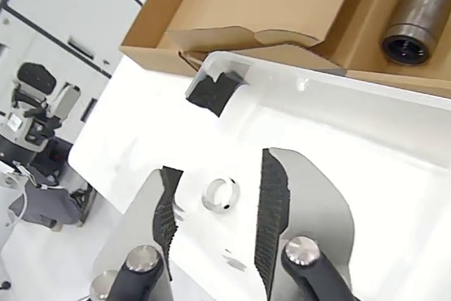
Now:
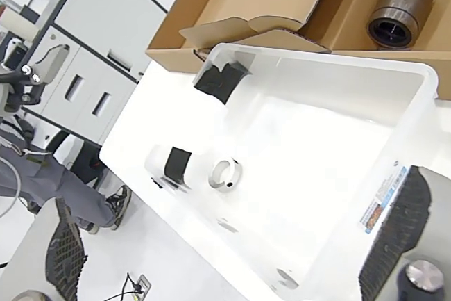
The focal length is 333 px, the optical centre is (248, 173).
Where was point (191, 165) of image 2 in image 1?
[182, 184]
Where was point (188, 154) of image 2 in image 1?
[179, 173]
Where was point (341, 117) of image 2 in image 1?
[350, 137]
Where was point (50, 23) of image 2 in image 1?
[3, 6]
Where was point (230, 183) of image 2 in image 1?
[227, 205]
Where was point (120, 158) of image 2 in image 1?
[93, 166]
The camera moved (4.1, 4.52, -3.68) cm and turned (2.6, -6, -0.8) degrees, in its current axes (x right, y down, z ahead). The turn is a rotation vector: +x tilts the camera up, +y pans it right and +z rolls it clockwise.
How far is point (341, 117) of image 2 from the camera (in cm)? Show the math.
Match in image 1: (350, 137)
Lens distortion: small
With the camera's turn undone = (350, 137) rotated by (-2.6, 6, 0.8) degrees = (389, 153)
Shift in x = 389 − 341 = 48 px
Pixels from centre = 389 − 248 = 141 px
Depth = (focal length × move right − pixels from centre × move ahead) ÷ shift = (333 × 4.1 − 141 × (-3.68)) ÷ 48 = (1365.3 − (-518.88)) ÷ 48 = 1884.18 ÷ 48 = 39.3 cm
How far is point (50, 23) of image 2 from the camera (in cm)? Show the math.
Match in image 1: (3, 6)
Lens distortion: too large to triangulate
Depth by eye ≈ 133.2 cm
